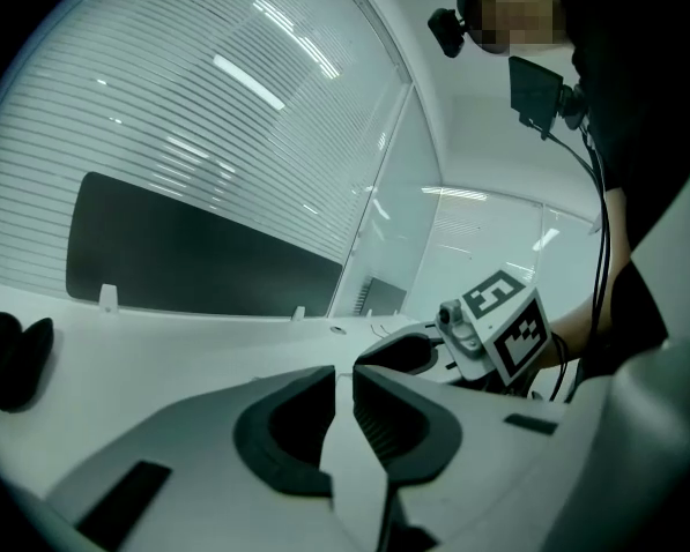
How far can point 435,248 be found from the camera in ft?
5.716

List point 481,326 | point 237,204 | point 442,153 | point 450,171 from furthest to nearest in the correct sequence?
point 450,171, point 442,153, point 237,204, point 481,326

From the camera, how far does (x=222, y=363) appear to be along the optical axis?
0.802 feet

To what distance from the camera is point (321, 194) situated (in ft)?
1.893

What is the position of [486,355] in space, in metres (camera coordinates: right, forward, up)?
(0.116, 0.112, -0.064)

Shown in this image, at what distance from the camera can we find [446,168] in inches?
66.80

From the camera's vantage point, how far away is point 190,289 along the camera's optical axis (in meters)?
0.301

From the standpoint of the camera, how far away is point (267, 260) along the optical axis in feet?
1.446

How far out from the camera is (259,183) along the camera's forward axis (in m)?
0.408

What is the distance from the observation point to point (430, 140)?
1211 mm

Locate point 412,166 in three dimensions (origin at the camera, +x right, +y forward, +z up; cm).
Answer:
(46.0, 105.5, 75.6)

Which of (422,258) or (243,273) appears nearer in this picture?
(243,273)

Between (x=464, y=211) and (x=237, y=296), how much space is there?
83.67 inches

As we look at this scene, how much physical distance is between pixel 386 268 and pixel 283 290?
77.4 centimetres

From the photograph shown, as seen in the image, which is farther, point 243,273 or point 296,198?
point 296,198

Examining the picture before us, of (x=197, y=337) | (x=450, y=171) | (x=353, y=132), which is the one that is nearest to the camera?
(x=197, y=337)

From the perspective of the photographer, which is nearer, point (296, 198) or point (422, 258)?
point (296, 198)

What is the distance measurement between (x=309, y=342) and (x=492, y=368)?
0.440 metres

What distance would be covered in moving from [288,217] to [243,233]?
0.565 ft

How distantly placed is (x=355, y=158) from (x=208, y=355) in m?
0.792

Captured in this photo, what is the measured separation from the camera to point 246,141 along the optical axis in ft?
1.117

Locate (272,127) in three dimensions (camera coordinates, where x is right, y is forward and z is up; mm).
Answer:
(-195, 372, 406)

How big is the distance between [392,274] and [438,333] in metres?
1.096
